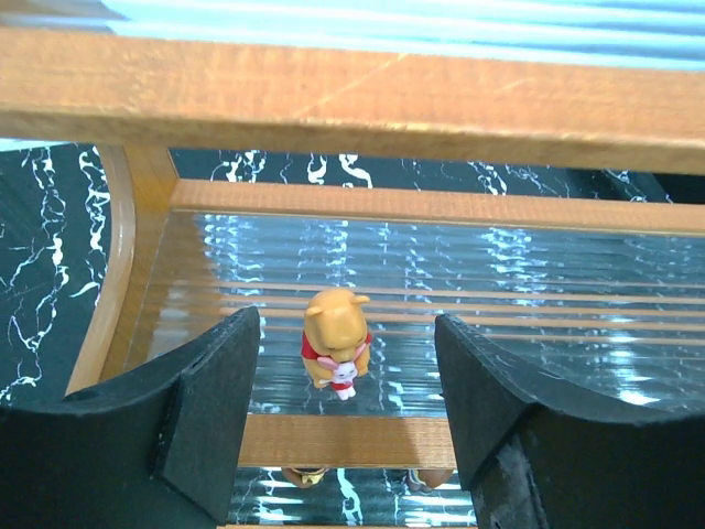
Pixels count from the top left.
Query: Quick check: how far is the spot at pixel 587,238 from the spot at pixel 167,52, in cm?
Result: 23.4
Query: Find the depth of the spot at pixel 167,52. Use cm.
Result: 7.8
Query: how much further back is the spot at pixel 587,238 compared to the spot at pixel 644,153
Use cm.
Result: 16.1
Query: Tell me the distance between the camera and the spot at pixel 474,63. Use cm.
Result: 8.2
Query: At what distance from the camera does the spot at pixel 99,304 appear, in cm?
Result: 17.8
Query: Find the distance between the spot at pixel 462,148 and the camera. Use cm.
Result: 7.9
